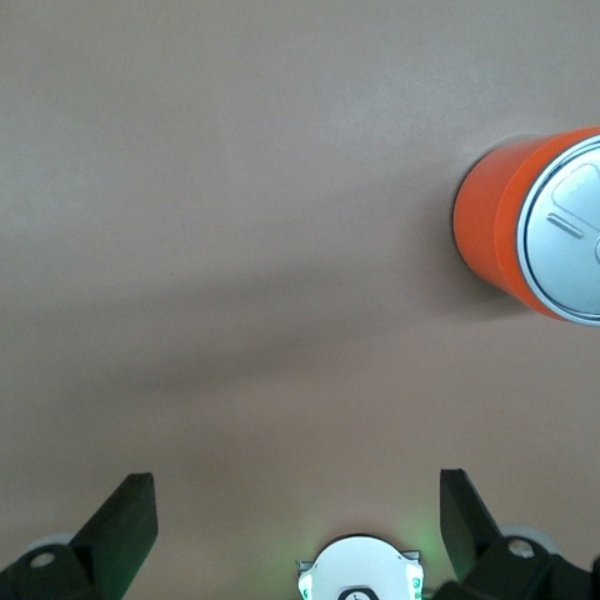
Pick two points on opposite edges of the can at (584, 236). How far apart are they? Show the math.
True size ≈ 16.5 cm
Edge pixels: (584, 129), (584, 324)
Apparent size = 324 − 129 = 195 px
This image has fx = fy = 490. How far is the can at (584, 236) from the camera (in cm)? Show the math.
Distance from the camera = focal length × true size ÷ apparent size = 490 × 16.5 ÷ 195 = 41.5 cm
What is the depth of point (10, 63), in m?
0.562
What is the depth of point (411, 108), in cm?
56.7
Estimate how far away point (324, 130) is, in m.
0.574
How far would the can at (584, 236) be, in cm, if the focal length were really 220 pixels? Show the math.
Distance from the camera = focal length × true size ÷ apparent size = 220 × 16.5 ÷ 195 = 18.6 cm
